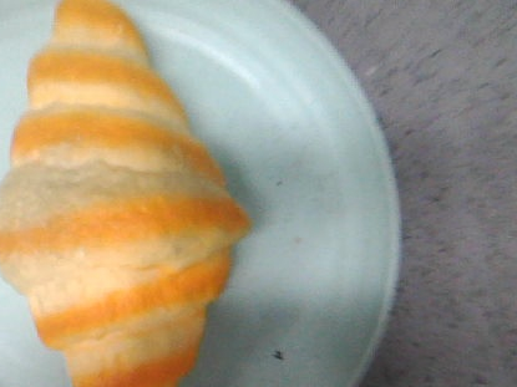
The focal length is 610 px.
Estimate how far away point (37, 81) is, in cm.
19.0
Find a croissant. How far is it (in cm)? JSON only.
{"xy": [117, 223], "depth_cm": 16.9}
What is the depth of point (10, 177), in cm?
18.3
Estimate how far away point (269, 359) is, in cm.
22.6
